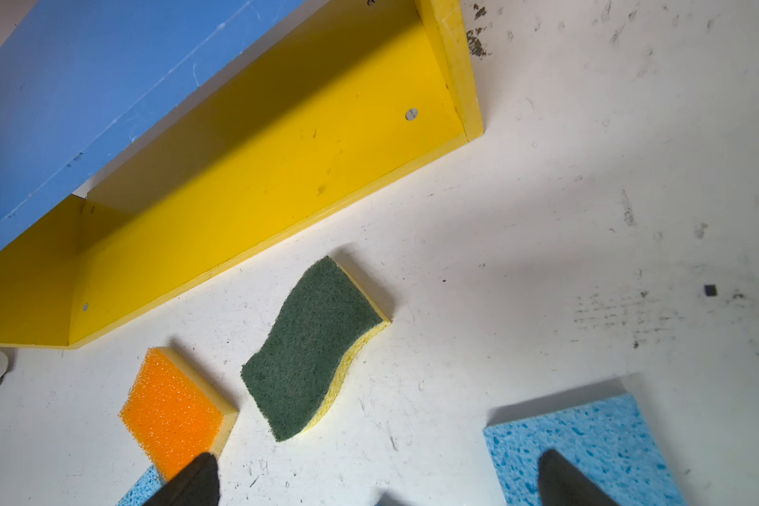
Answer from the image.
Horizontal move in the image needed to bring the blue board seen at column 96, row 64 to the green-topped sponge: right.
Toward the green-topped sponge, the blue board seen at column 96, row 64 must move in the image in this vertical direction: down.
